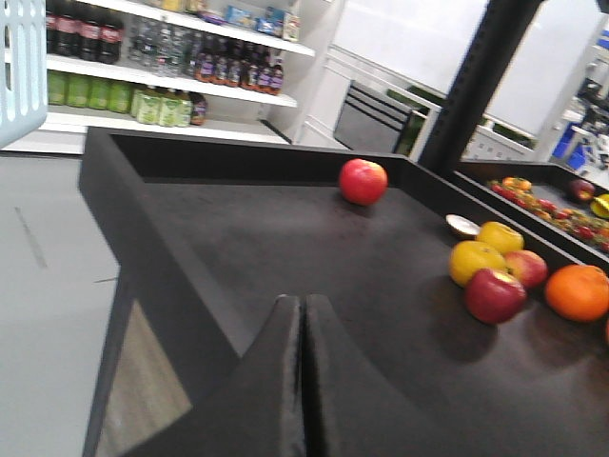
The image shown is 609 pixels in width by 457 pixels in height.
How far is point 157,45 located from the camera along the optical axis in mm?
2504

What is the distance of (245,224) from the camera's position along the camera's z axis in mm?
736

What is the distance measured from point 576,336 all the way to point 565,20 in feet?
3.942

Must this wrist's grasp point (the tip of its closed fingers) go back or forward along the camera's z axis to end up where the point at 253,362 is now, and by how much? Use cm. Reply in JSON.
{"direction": "back", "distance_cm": 3.6}

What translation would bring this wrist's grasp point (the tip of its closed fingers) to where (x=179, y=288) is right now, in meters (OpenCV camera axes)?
(-0.123, 0.046, 0.351)

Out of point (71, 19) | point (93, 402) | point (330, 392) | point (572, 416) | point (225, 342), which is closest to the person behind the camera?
point (330, 392)

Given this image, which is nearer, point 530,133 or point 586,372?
point 586,372

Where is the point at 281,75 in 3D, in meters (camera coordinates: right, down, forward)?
(-0.130, -0.821, 2.812)

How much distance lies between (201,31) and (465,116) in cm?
195.9

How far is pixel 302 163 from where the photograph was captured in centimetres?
94.8

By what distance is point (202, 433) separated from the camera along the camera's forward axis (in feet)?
0.203

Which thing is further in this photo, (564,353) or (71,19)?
(71,19)

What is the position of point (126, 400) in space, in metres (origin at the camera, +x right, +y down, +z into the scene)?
(-0.297, 0.314, 0.797)

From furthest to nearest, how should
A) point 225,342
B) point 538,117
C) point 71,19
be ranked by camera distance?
point 71,19, point 538,117, point 225,342

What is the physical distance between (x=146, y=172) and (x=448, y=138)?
27.52 inches

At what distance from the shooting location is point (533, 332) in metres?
0.724

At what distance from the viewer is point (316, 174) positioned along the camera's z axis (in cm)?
98.2

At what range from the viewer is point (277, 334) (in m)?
0.094

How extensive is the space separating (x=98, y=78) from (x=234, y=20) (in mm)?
828

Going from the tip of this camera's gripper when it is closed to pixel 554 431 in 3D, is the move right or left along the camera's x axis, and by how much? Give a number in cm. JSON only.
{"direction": "right", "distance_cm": 28.5}

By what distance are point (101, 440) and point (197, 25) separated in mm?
2043

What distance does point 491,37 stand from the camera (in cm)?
101.9

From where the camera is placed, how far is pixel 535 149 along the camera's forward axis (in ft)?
5.378

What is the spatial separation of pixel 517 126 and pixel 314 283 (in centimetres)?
132.6

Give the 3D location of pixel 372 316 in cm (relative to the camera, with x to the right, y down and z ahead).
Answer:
(9.2, 13.7, 62.5)

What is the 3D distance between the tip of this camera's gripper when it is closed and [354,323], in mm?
496

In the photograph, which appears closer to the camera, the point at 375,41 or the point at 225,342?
the point at 225,342
